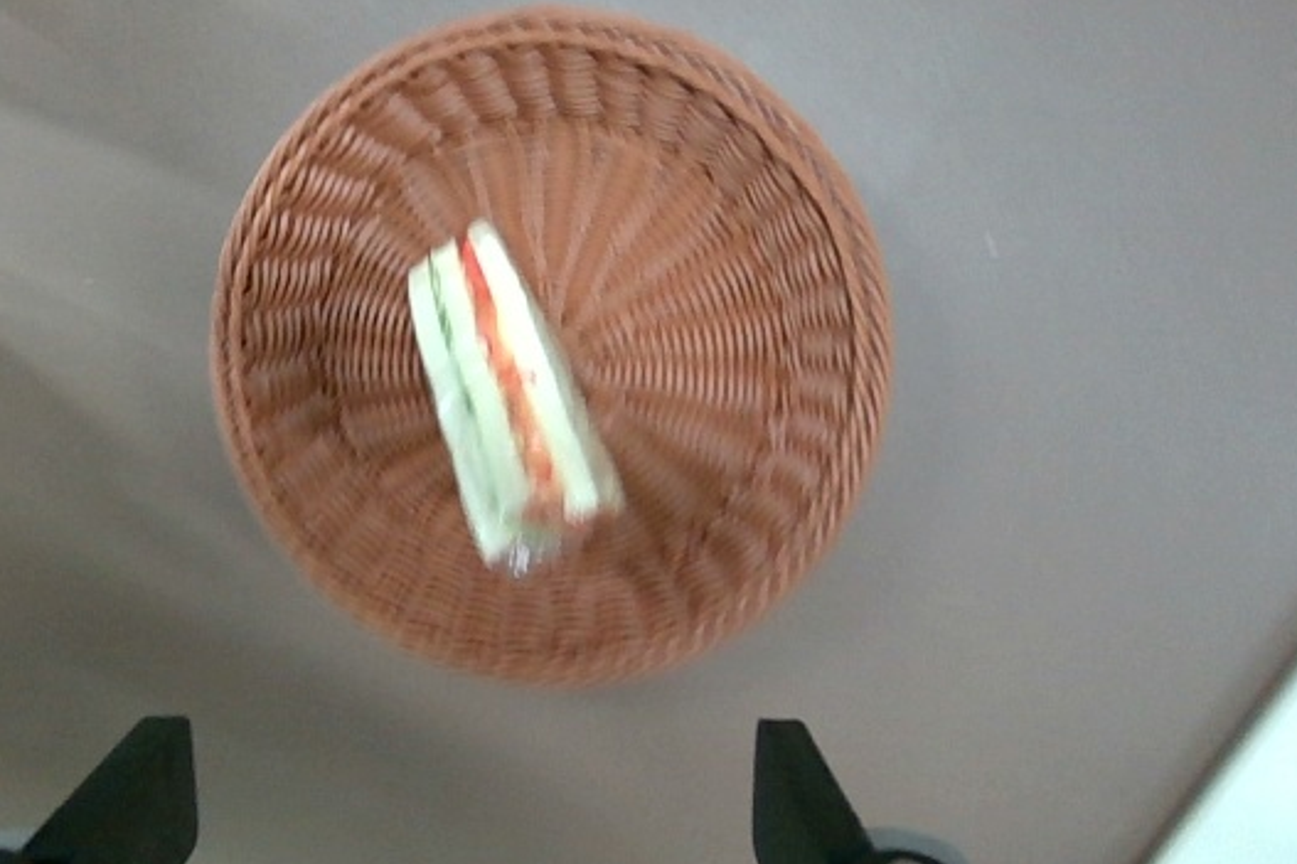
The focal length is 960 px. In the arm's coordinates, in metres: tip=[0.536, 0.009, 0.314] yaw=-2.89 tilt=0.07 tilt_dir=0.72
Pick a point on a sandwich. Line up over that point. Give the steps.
Sandwich: at (510, 402)
Spot straight below the gripper: (551, 462)
Gap right in the image ~ -0.017 m
Gap up in the image ~ 0.019 m
Image right, in the arm's axes = (cos(yaw), sin(yaw)) = (cos(-2.89), sin(-2.89)) = (-0.969, -0.249)
Image up, in the arm's axes = (-sin(yaw), cos(yaw)) = (0.249, -0.969)
Move = gap right * image right + gap up * image up = -0.017 * (-0.969, -0.249) + 0.019 * (0.249, -0.969) = (0.021, -0.014) m
Target = tip + move = (0.536, 0.009) + (0.021, -0.014) = (0.557, -0.005) m
Length of the move = sqrt(0.021**2 + (-0.014)**2) = 0.025 m
Lined up already (within 0.02 m)? 0.025 >= 0.02, so no
